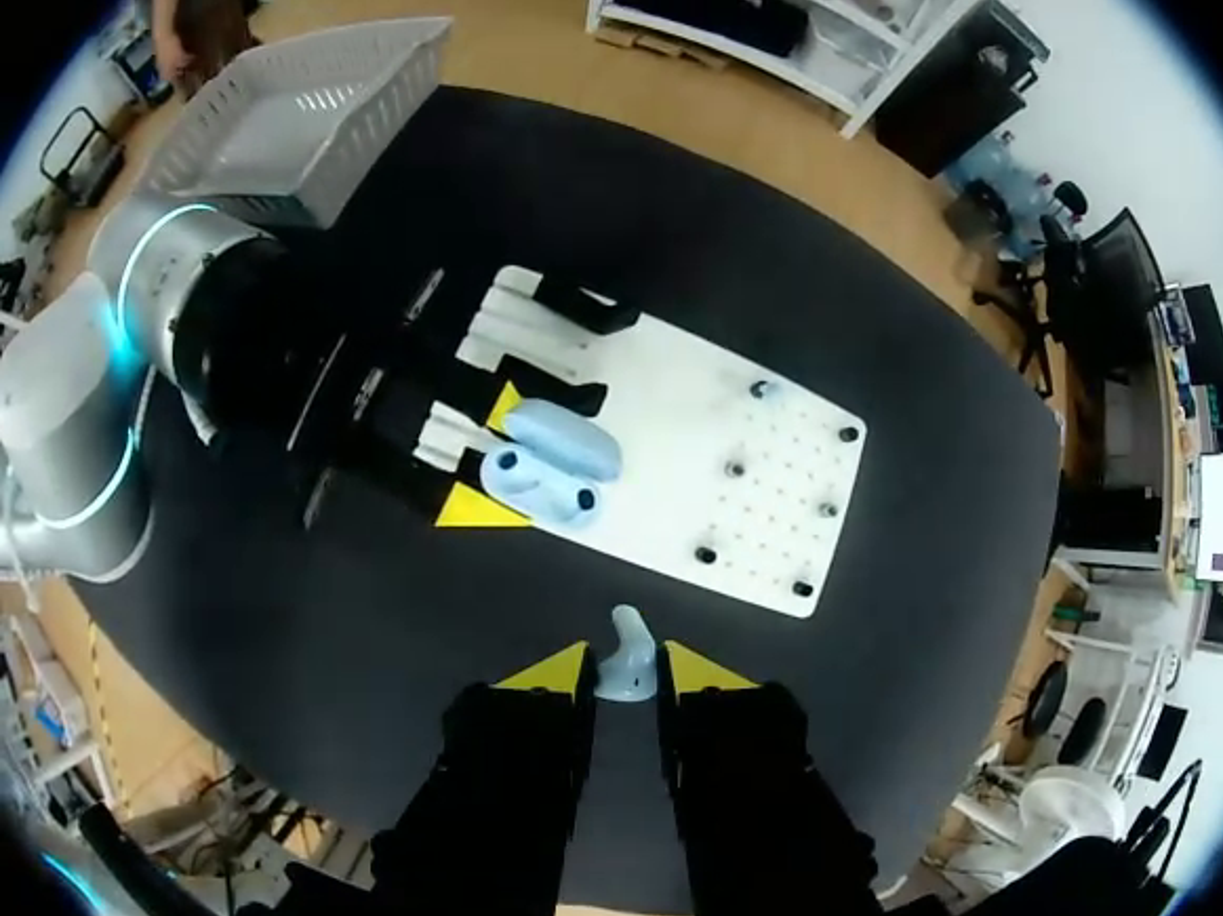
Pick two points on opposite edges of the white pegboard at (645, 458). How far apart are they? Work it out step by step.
Physical span ~ 15.9 cm
Edge pixels: (610, 555), (691, 335)
Span in the image = sqrt((691 - 610)**2 + (555 - 335)**2) = 234 px
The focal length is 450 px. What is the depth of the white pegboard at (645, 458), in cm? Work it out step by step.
Depth = focal length * physical span / span in the image = 450 * 15.9 / 234 = 30.6 cm
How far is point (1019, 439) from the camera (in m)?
0.38
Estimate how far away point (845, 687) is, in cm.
31.9
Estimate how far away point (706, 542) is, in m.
0.29
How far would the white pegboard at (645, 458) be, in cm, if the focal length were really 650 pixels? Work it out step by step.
Depth = focal length * physical span / span in the image = 650 * 15.9 / 234 = 44.2 cm
